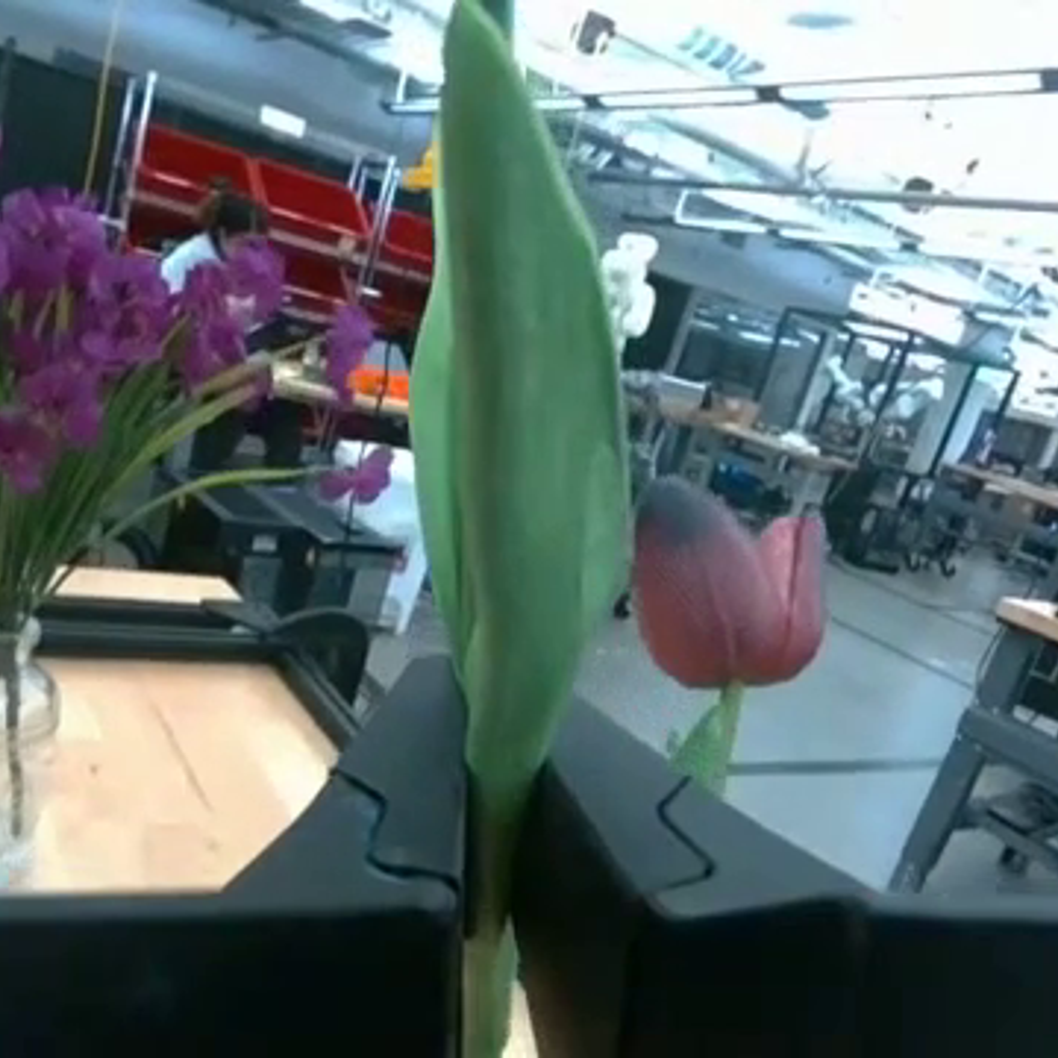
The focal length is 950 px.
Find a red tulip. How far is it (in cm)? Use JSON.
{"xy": [733, 589], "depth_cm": 20.3}
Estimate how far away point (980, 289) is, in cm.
505.8
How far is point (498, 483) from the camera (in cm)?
7.8
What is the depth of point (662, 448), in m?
4.241
